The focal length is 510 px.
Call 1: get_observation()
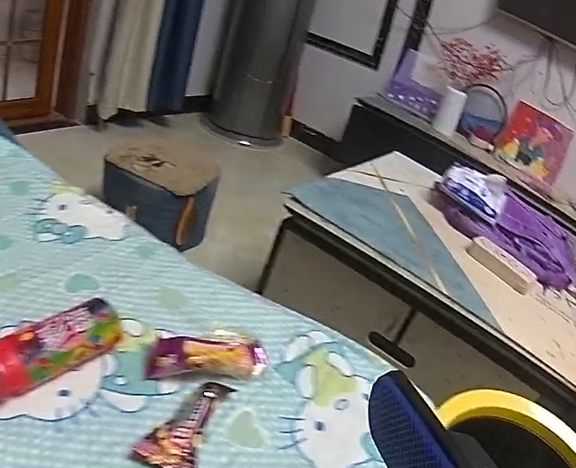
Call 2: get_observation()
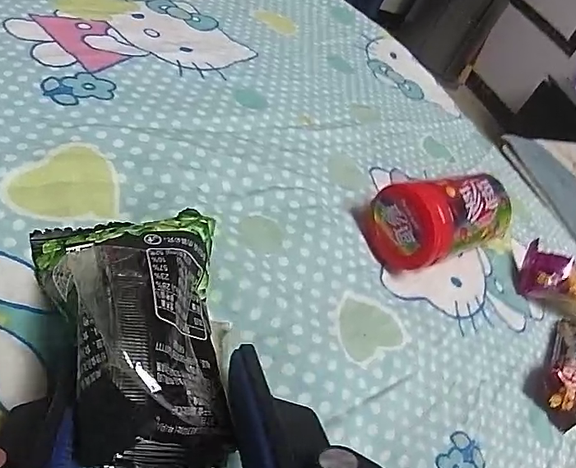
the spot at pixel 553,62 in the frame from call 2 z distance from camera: 7 feet.
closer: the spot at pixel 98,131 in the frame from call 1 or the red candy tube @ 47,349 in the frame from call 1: The red candy tube @ 47,349 in the frame from call 1.
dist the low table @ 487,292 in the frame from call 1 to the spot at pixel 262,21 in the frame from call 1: 6 feet.
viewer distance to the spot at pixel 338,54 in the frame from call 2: 1 foot.
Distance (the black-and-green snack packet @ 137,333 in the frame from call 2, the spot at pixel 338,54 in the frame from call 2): 1 foot.
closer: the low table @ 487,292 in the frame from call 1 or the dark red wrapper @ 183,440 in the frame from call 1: The dark red wrapper.
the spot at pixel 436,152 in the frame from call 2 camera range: 1 foot.
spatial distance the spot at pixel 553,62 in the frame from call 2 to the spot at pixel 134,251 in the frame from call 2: 8 feet.
